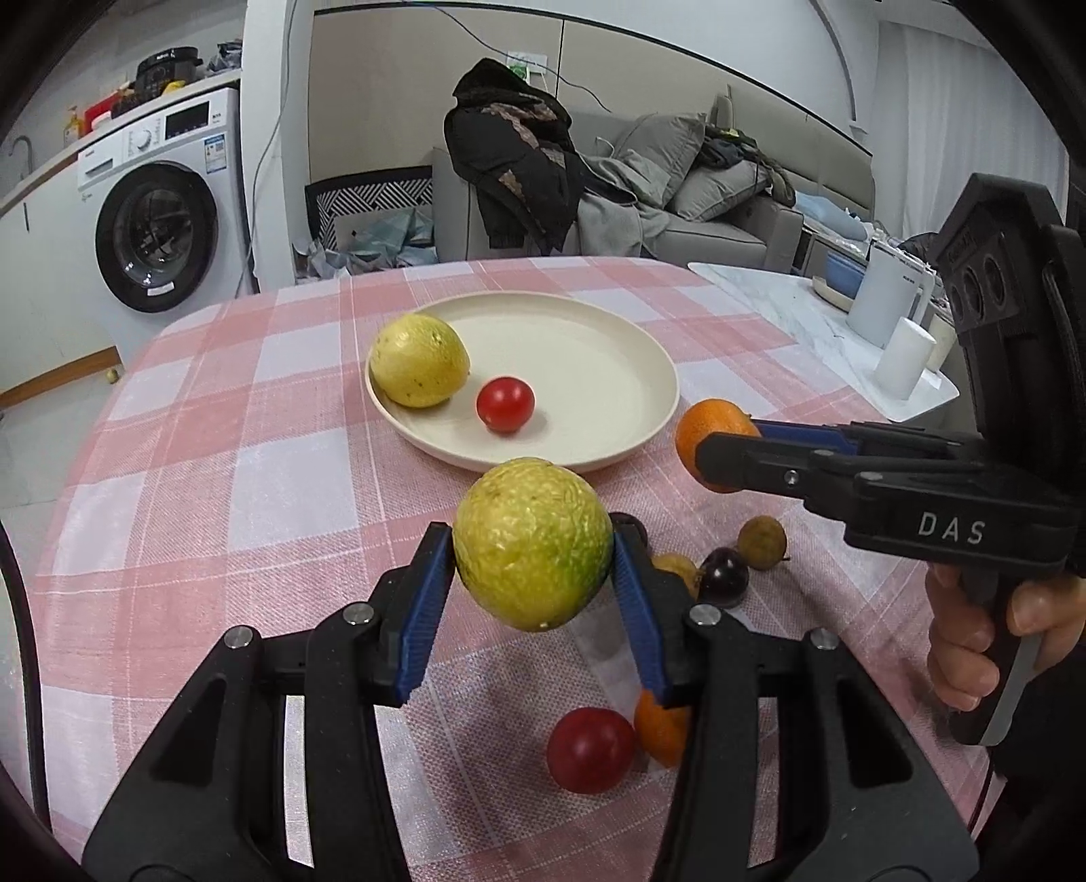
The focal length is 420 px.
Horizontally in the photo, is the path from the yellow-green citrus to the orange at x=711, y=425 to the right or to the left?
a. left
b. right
b. right
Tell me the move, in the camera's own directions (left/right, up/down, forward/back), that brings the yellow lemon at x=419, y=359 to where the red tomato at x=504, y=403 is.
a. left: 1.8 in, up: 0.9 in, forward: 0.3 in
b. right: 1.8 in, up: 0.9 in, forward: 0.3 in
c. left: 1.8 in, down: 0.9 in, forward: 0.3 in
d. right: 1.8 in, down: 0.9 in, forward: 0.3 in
d. right: 1.8 in, down: 0.9 in, forward: 0.3 in
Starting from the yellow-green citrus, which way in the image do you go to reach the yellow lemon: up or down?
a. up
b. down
a. up
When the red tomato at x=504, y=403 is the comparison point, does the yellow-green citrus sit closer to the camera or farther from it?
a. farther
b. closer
b. closer
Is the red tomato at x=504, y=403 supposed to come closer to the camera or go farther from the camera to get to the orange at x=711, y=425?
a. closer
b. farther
a. closer
